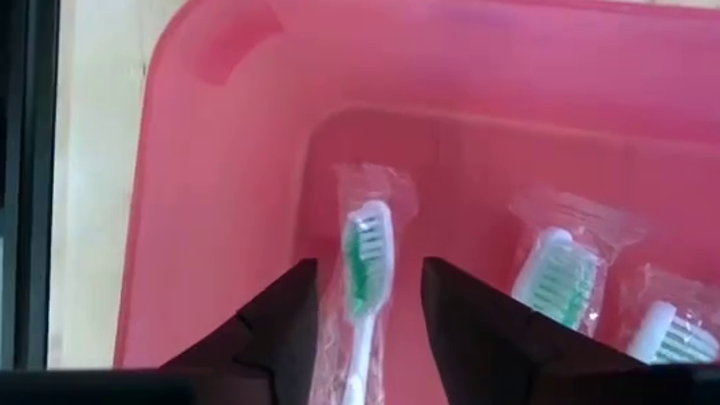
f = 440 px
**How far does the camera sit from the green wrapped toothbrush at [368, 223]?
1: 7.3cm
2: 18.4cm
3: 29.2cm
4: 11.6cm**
4

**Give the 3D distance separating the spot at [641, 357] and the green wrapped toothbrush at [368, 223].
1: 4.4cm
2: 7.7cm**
2

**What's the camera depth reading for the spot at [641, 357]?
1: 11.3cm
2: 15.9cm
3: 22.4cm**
1

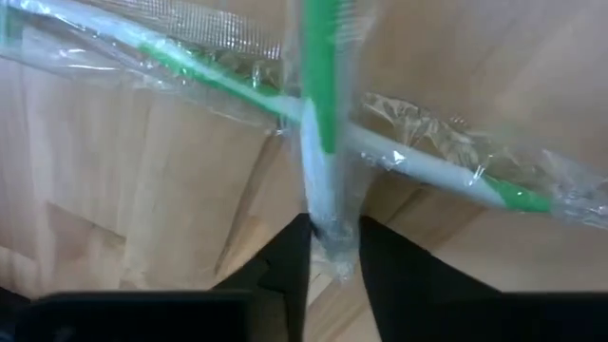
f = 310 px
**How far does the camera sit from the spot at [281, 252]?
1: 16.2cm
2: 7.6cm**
2

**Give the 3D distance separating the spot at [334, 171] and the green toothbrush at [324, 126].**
1.4cm

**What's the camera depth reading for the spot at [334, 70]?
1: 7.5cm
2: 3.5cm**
1

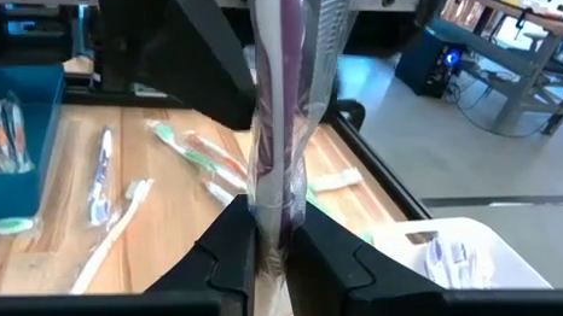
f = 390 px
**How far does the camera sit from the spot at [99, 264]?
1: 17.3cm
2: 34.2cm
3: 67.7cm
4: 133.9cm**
2

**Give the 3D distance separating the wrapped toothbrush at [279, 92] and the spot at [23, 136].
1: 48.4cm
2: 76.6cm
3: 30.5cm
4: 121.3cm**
1

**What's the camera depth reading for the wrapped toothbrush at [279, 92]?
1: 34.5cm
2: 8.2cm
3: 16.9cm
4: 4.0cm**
2

